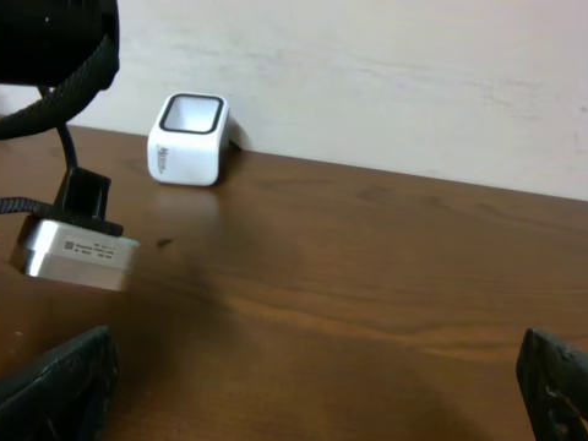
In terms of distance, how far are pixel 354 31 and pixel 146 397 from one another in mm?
476

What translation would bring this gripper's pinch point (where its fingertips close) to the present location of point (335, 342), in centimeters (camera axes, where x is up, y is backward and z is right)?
(-6.1, -21.6, 2.8)

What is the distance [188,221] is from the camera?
1.457ft

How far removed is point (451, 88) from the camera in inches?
20.63

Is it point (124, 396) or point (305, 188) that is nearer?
point (124, 396)

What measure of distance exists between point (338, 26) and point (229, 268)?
351 mm

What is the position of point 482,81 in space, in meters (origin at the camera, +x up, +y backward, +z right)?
(0.184, -0.511, 0.249)

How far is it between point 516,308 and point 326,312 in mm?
180

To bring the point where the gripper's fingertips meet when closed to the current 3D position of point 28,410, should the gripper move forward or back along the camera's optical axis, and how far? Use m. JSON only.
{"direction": "back", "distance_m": 0.024}

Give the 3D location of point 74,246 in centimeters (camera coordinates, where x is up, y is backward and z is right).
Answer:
(-1.1, -16.9, -9.1)

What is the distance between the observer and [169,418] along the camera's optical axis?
250 mm

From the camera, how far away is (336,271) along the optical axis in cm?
38.7

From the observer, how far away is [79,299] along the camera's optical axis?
331 mm

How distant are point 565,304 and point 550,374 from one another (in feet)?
1.18

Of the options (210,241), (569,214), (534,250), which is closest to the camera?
(210,241)

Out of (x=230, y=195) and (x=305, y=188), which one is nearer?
(x=230, y=195)

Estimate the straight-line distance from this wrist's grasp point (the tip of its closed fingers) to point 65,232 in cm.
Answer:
12.5

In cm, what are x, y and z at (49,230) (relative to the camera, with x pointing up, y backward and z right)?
(-0.4, -16.4, -9.8)

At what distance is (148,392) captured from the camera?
264 millimetres

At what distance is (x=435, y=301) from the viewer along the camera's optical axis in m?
0.36

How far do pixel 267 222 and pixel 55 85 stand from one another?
0.30 m

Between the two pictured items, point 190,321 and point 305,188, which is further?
point 305,188

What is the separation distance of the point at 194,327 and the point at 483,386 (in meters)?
0.22

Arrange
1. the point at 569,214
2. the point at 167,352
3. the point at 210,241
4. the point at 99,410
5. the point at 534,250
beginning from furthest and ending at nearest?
the point at 569,214, the point at 534,250, the point at 210,241, the point at 167,352, the point at 99,410

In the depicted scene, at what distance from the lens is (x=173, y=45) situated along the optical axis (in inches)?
22.58

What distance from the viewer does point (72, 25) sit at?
15.3cm

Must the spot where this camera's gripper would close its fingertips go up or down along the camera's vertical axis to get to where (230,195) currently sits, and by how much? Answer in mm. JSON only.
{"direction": "up", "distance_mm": 66}
